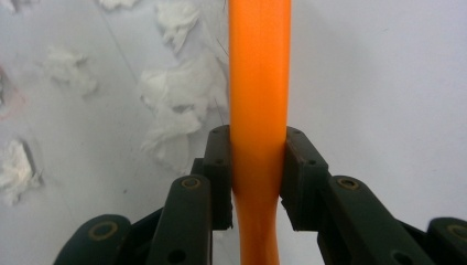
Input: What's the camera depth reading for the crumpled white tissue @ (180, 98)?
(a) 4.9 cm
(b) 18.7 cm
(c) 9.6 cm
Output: b
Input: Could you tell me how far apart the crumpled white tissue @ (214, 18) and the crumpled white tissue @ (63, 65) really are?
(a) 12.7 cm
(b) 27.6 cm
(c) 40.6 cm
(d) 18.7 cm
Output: a
